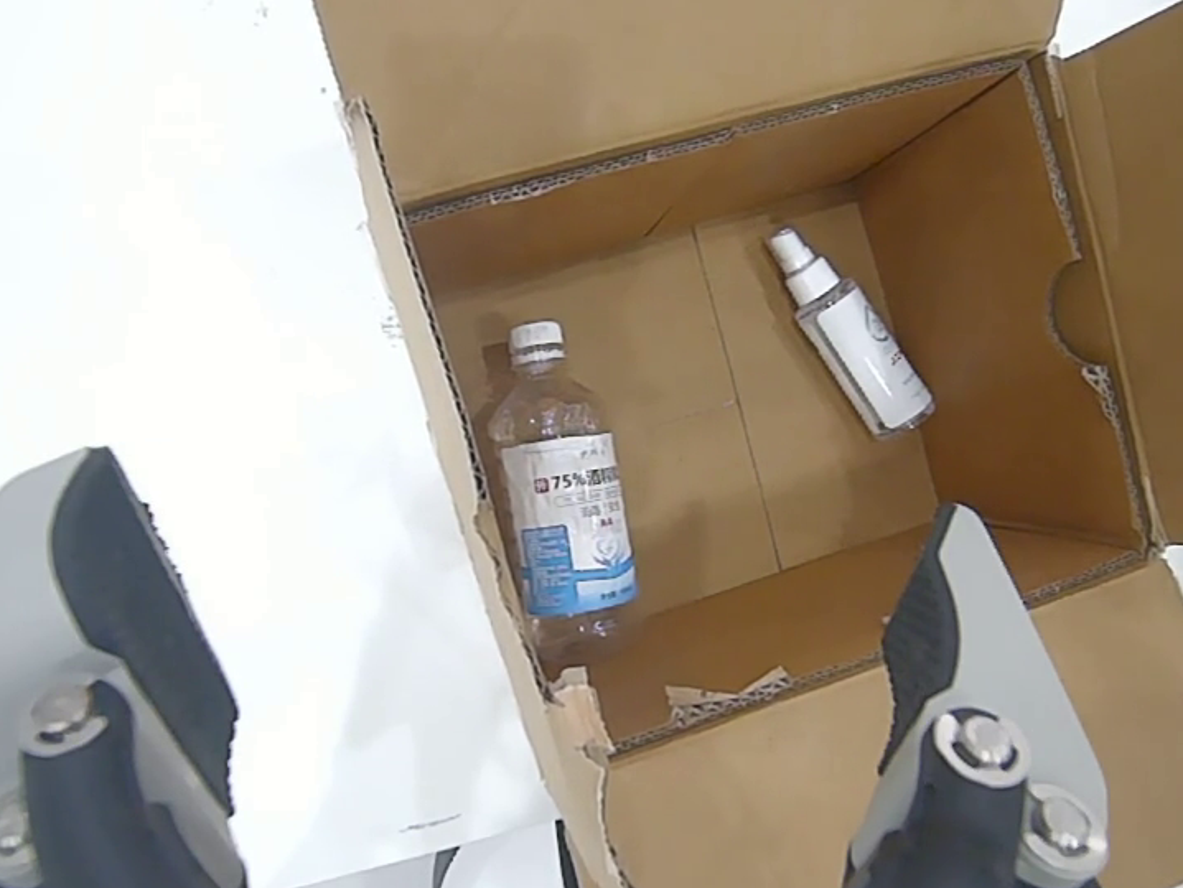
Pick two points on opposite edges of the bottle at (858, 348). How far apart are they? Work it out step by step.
Real size ≈ 14.1 cm
Opposite edges: (779, 230), (911, 427)
Size in the image = √((911 - 779)² + (427 - 230)²) = 237 px
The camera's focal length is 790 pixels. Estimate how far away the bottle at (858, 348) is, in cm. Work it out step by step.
Distance from the camera = focal length · real size / size in the image = 790 · 14.1 / 237 = 47.0 cm
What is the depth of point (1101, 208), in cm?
33.8
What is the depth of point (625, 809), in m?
0.308
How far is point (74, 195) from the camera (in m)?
0.434
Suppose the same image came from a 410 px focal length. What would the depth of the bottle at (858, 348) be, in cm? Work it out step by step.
Distance from the camera = focal length · real size / size in the image = 410 · 14.1 / 237 = 24.4 cm
